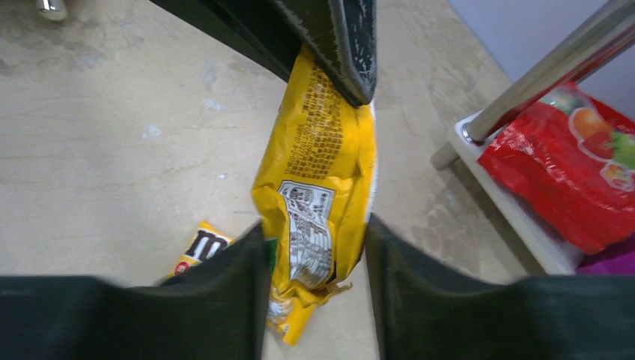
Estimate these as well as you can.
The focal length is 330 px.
Determine whether the point at x=248, y=174 is positioned at a distance of less than 7in from the camera. Yes or no? No
Determine whether the point at x=460, y=241 is positioned at a distance of less than 6.3in from the camera. Yes or no? No
Determine whether the point at x=382, y=253 is positioned at a distance of less than 10in from the camera. Yes or no? Yes
Determine whether the point at x=195, y=333 is positioned at a distance of less than 0.96in from the camera. Yes or no? No
Determine whether the point at x=338, y=103 is positioned at a distance of less than 3in from the camera. Yes or no? No
Determine whether the point at x=93, y=172 is positioned at a distance of less than 5in from the camera. Yes or no? No
